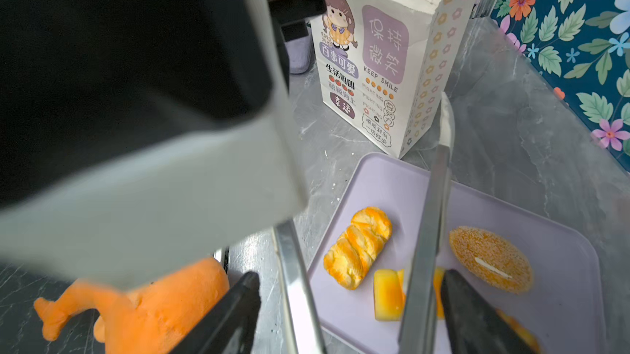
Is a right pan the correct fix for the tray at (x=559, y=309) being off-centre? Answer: yes
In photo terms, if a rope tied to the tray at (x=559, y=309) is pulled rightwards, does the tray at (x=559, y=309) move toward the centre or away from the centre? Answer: away from the centre
